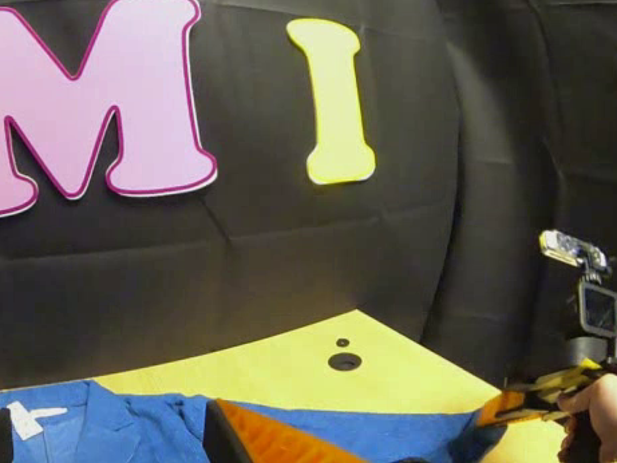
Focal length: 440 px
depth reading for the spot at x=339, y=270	81.3 centimeters
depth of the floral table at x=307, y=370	No floral table in view
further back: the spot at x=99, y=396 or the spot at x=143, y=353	The spot at x=143, y=353
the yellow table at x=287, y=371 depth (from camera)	68.1 centimeters
